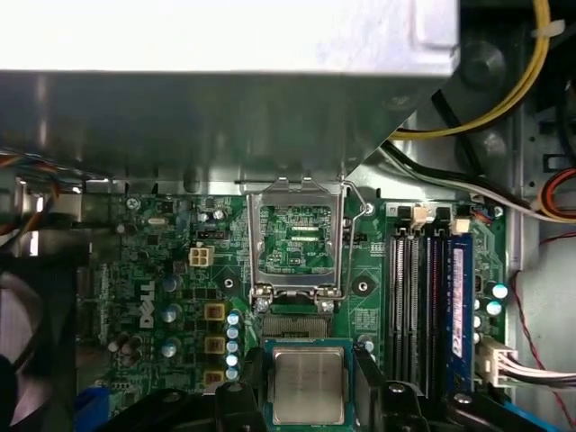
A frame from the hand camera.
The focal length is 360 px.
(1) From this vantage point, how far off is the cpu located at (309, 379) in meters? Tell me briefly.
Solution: 0.146 metres.
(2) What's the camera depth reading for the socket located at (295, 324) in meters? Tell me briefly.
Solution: It's about 0.198 metres away.
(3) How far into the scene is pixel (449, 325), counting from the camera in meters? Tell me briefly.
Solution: Around 0.186 metres.
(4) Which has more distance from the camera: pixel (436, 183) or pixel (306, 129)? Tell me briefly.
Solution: Pixel (436, 183) is farther.
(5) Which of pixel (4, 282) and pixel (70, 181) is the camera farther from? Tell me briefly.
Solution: Pixel (70, 181) is further away.
